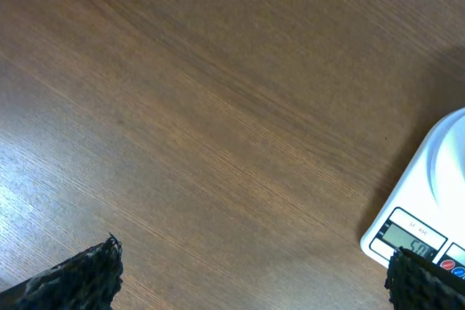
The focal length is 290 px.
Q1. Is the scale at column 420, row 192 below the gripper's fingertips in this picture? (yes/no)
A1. no

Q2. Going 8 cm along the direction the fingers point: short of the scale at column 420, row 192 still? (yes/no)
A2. yes

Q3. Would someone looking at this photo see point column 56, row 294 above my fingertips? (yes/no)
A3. no

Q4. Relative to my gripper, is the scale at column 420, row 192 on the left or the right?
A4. right

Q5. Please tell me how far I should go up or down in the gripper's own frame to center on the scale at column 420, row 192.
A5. down: 9.3 cm

